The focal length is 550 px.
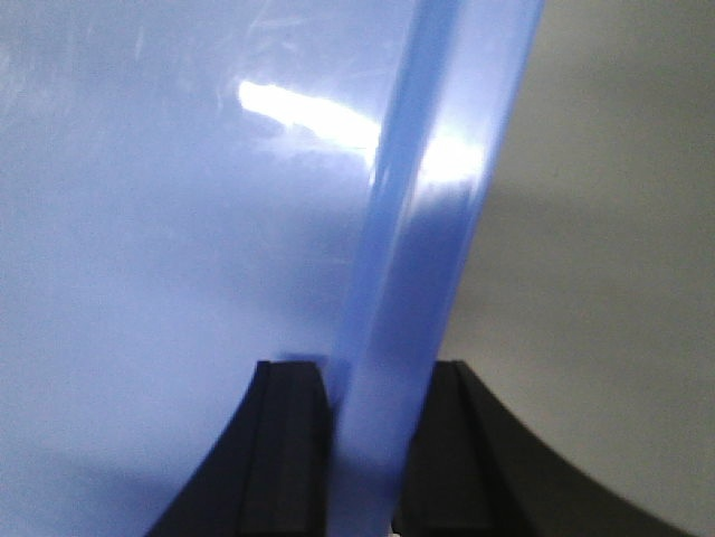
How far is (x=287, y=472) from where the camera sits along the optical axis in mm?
75

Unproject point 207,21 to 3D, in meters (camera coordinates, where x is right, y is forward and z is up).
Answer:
(-0.039, 0.147, 0.060)

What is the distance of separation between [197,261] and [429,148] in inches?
3.52

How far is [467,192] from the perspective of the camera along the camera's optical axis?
0.091 m

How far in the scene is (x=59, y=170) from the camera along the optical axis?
0.153 metres

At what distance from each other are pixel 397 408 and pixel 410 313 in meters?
0.016

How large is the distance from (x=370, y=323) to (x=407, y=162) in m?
0.042

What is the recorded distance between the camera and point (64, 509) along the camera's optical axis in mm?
170

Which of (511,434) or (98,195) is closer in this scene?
(511,434)

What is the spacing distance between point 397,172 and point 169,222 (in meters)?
0.067

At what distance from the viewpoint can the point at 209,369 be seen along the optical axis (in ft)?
0.535

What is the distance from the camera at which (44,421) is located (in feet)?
0.538

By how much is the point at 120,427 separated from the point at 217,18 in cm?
12.0

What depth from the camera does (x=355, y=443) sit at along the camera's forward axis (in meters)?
0.092

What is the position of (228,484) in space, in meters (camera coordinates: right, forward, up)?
(-0.017, 0.073, -0.031)

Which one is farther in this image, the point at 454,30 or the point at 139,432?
the point at 139,432

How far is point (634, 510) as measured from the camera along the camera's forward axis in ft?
0.210

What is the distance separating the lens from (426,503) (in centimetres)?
7.3

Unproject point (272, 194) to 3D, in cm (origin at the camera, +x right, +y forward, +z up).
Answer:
(-2.3, 15.5, 1.6)

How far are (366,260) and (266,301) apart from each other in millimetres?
33

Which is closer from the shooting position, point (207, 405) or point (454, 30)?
point (454, 30)
